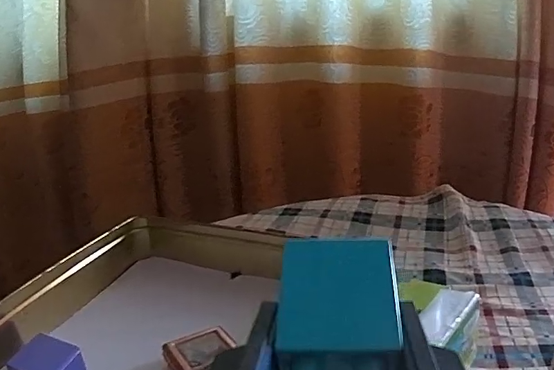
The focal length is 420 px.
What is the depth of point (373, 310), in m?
0.106
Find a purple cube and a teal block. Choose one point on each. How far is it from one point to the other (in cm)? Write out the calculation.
Purple cube: at (46, 366), depth ≈ 19.1 cm
Teal block: at (339, 322), depth ≈ 10.3 cm
Difference in the image plane ≈ 18.1 cm
Depth difference = 19.1 − 10.3 = 8.8 cm
Total distance = √(difference in the image plane² + depth difference²) = √(18.1² + 8.8²) = 20.1 cm
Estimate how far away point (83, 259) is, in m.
0.279
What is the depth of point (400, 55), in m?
0.700
